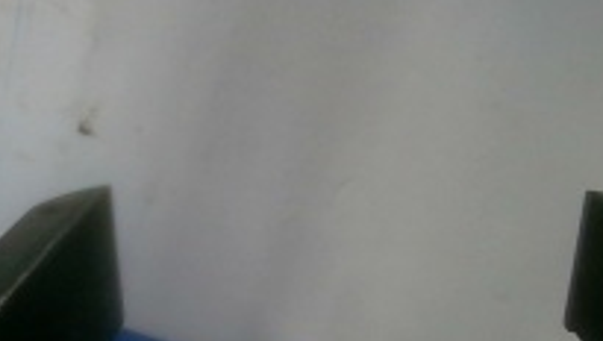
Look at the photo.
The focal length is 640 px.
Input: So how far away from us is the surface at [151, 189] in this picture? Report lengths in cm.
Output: 28.3
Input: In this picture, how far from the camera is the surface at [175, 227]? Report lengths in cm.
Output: 28.4
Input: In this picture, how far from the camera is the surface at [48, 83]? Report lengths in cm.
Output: 28.2
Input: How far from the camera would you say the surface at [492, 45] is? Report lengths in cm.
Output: 26.3
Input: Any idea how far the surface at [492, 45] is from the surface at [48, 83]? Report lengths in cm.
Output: 19.1
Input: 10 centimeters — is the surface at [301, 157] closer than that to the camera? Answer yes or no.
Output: no
